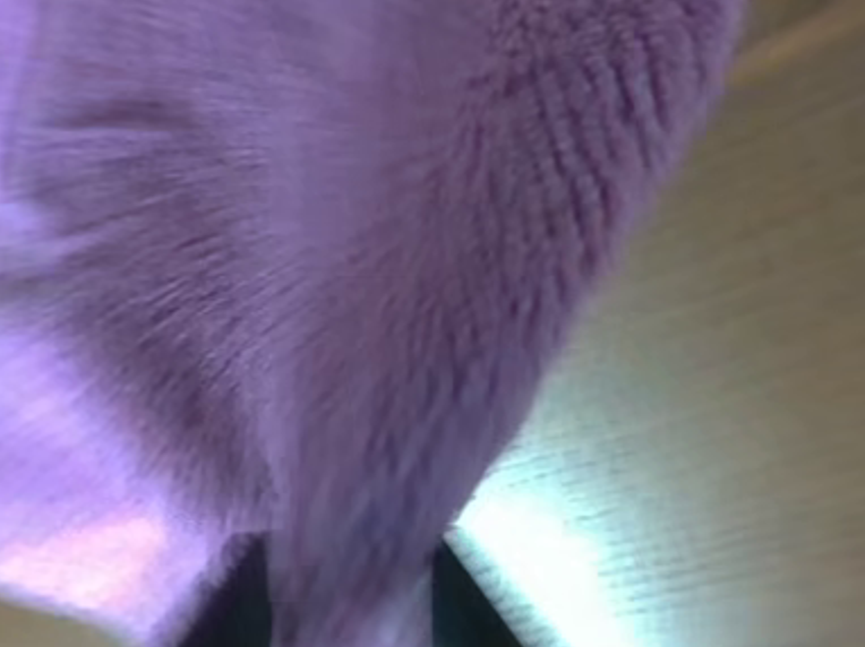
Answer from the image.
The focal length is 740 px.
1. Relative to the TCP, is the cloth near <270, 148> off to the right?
no
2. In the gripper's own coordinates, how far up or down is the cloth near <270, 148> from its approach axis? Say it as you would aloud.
up: three centimetres
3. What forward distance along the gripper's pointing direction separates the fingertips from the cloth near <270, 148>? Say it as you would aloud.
thirteen centimetres
